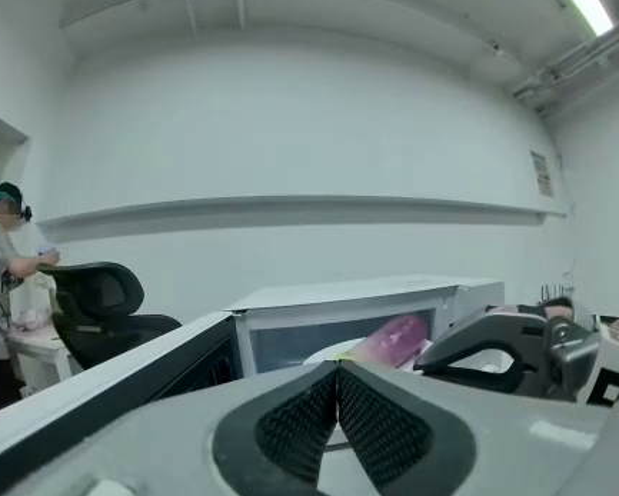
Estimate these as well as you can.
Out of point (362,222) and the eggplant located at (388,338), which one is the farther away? Point (362,222).
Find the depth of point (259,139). 133.1 cm.
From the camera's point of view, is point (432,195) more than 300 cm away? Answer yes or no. No.
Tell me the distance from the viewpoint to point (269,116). 135.1 cm.
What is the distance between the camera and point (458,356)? 14.1 cm.
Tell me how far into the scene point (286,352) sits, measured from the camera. 54.3 cm.
